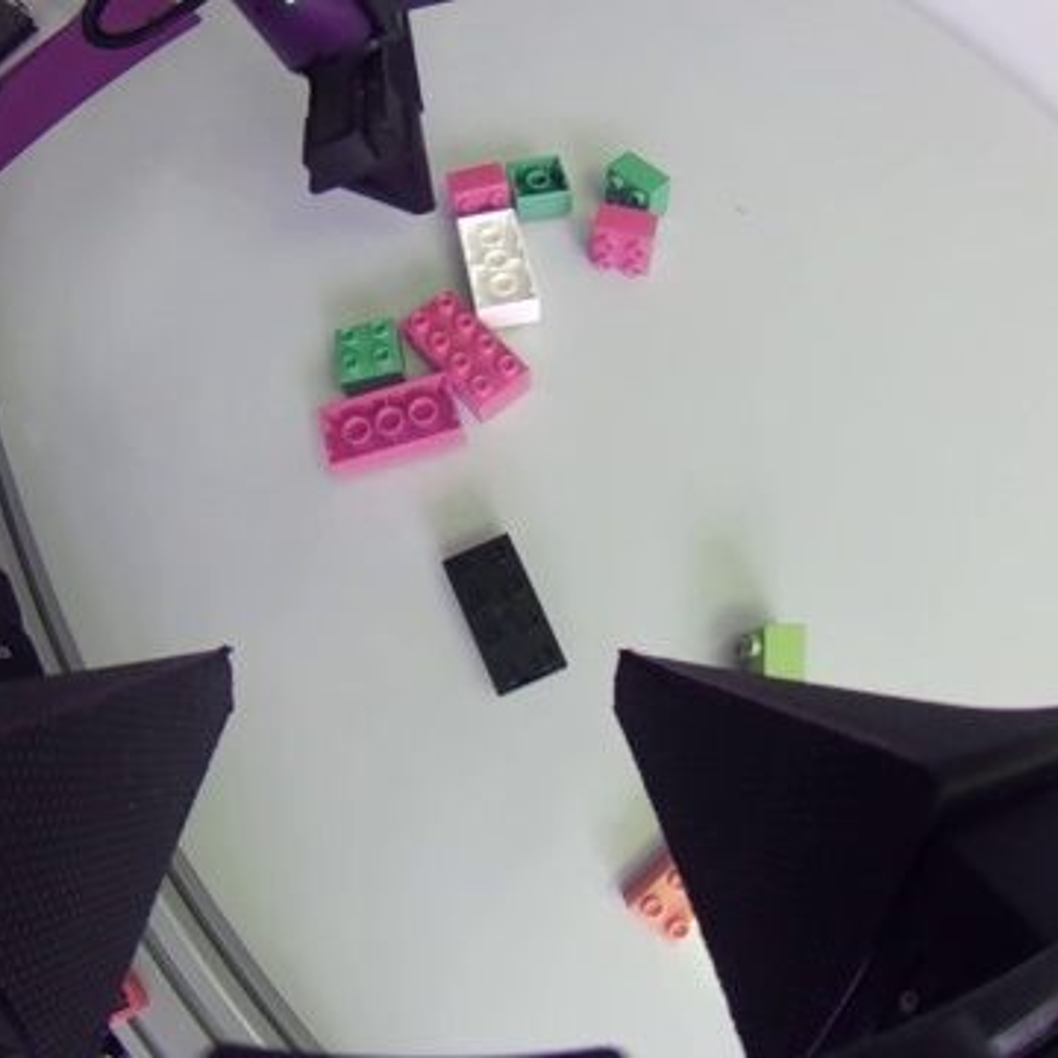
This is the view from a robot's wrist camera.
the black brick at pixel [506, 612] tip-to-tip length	6.6 cm.
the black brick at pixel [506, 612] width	3.2 cm.
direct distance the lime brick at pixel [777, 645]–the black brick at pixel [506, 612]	11.4 cm.
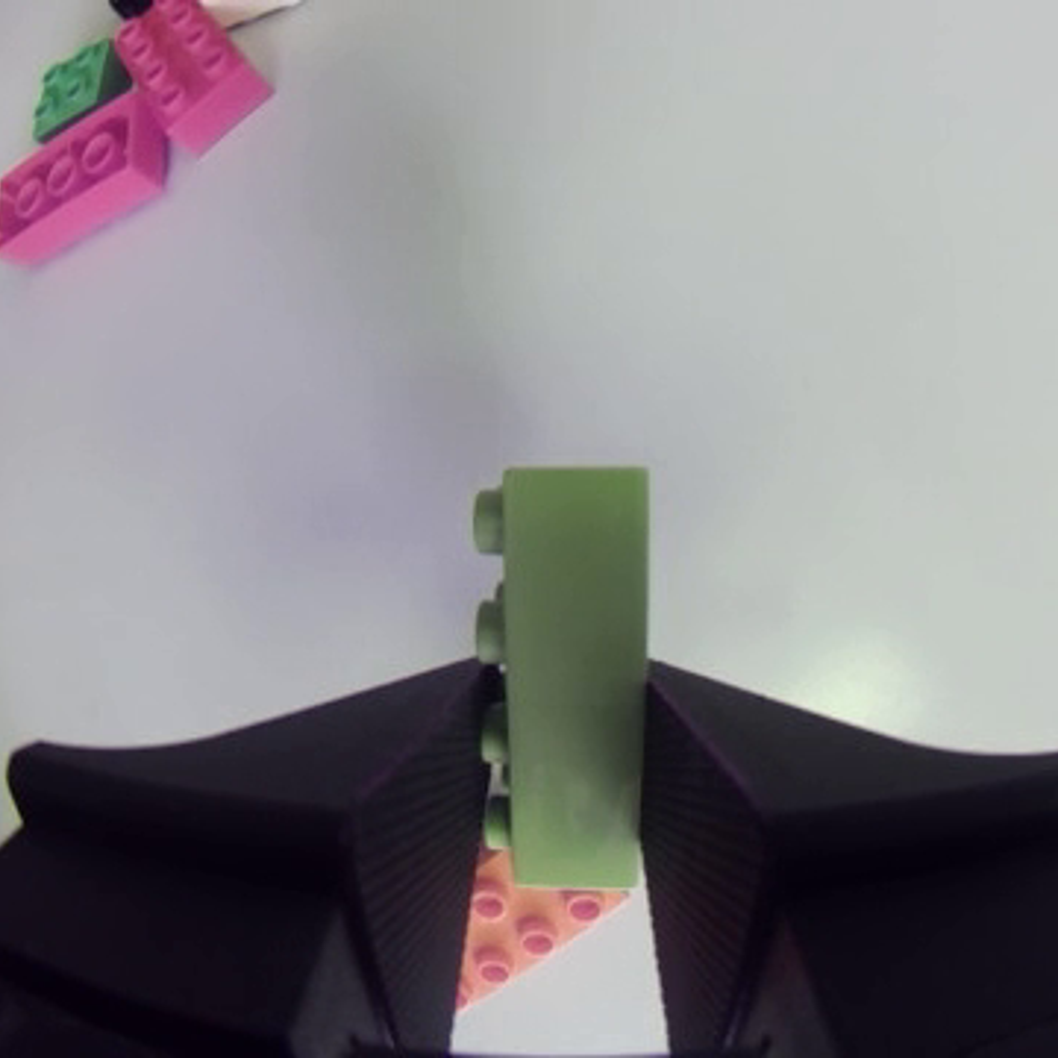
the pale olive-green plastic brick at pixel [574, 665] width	2.2 cm.
